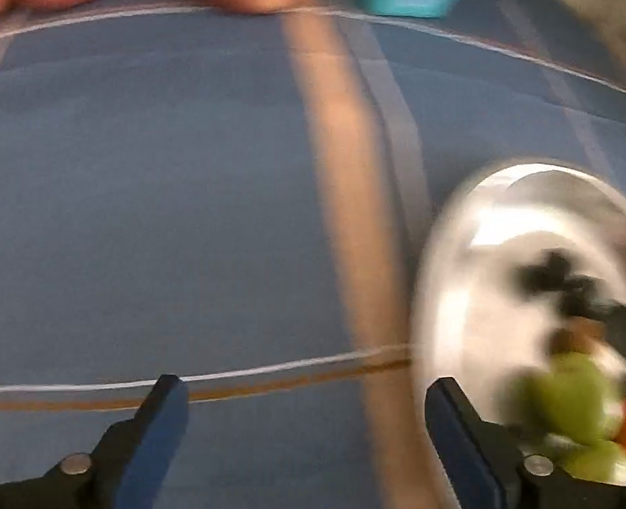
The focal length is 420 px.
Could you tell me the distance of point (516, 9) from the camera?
1.131 feet

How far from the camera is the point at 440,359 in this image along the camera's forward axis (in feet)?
0.48

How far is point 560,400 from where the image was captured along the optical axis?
161mm

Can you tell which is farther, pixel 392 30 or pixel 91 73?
pixel 392 30

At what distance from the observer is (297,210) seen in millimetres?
186

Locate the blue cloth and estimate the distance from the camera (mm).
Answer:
[162,199], 173 mm

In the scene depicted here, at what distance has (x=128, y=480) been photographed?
2.55 inches

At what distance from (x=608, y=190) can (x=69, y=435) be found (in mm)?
319

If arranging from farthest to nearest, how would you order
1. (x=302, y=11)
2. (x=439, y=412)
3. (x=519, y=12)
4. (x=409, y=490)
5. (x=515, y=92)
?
(x=519, y=12) → (x=515, y=92) → (x=302, y=11) → (x=409, y=490) → (x=439, y=412)

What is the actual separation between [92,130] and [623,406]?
1.071 ft

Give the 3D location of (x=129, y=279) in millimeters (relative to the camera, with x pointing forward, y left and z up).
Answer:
(158, 76, -10)

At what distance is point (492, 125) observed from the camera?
0.24 meters

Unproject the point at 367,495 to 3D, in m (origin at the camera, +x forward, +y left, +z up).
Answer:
(0.149, -0.023, -0.099)

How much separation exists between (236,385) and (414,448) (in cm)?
8.1

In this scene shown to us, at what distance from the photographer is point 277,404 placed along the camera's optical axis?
0.511 ft

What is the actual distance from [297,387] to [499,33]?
0.34 meters

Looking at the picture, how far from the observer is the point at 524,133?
25.0 cm

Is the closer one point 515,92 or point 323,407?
point 323,407
